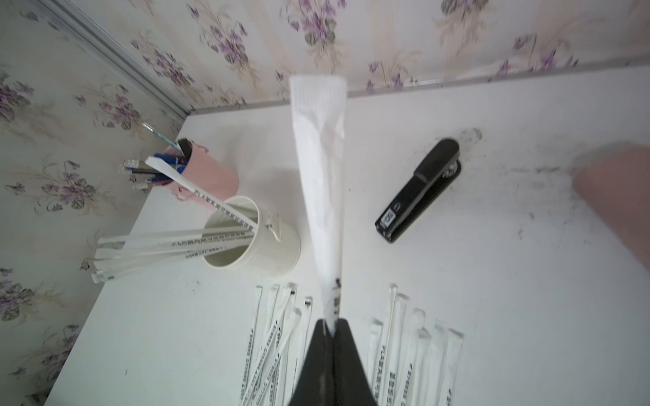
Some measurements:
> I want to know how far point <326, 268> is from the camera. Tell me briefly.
I'd say 0.077 m.
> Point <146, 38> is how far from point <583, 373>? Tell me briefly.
roughly 0.895 m
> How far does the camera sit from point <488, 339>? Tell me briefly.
0.255 m, roughly.
